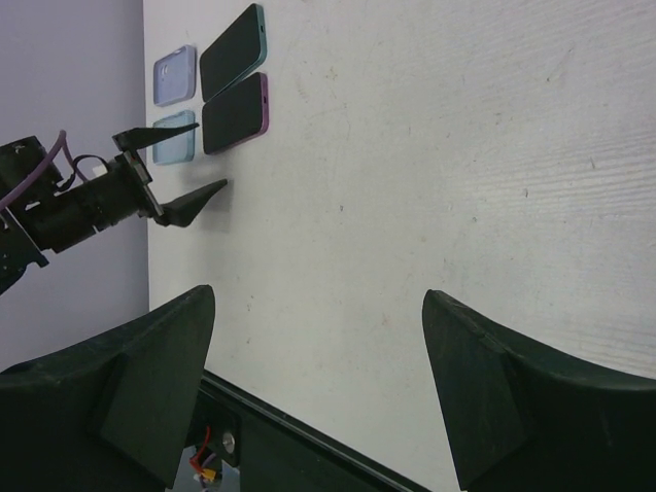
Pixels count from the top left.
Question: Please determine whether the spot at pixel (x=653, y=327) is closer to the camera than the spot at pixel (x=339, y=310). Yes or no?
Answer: yes

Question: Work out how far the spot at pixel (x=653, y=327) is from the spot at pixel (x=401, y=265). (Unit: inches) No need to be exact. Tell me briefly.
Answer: Estimated: 6 inches.

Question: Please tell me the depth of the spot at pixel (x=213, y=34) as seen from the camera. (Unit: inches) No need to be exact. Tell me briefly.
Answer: Roughly 22 inches.

